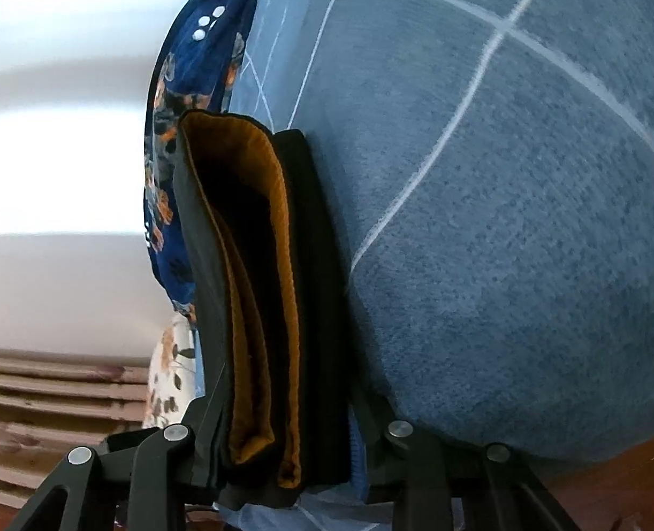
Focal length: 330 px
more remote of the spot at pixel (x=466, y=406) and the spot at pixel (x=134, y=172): The spot at pixel (x=134, y=172)
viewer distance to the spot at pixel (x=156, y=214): 616 millimeters
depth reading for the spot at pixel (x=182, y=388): 831 millimeters
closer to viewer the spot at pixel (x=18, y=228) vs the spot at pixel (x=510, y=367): The spot at pixel (x=510, y=367)
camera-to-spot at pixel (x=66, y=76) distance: 434 millimeters
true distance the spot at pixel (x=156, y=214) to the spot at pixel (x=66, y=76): 388 millimeters
